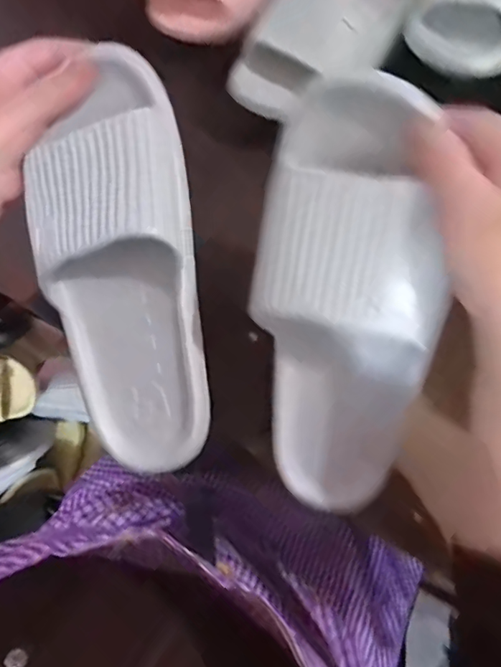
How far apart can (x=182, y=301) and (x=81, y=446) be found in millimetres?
643

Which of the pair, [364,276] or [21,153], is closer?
[364,276]

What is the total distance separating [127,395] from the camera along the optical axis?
0.356m

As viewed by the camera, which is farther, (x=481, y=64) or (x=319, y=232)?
(x=481, y=64)

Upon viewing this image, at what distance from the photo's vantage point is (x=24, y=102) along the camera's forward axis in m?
0.315

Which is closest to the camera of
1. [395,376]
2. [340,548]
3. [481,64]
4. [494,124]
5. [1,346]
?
[494,124]

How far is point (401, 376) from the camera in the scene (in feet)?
1.027

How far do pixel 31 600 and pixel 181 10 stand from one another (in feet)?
1.782

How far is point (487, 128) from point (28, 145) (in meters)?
0.287

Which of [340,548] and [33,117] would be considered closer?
[33,117]

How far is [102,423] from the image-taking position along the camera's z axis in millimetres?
359

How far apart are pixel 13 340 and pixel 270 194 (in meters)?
0.638

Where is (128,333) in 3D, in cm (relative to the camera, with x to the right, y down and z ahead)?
(-8.8, 0.0, 35.0)

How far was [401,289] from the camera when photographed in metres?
0.267

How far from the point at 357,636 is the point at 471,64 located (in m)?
0.578

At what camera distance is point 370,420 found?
32.7 centimetres

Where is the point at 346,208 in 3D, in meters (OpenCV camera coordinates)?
(0.054, -0.070, 0.273)

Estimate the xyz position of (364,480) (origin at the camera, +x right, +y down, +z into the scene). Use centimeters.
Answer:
(7.9, 10.2, 33.6)

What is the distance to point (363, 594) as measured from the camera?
1.731ft

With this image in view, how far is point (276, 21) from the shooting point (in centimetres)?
46.5

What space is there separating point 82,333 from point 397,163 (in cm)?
23.8

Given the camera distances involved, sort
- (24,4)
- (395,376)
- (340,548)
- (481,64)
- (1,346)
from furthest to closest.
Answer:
(1,346) > (24,4) > (340,548) > (481,64) > (395,376)

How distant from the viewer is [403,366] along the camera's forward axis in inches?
12.25
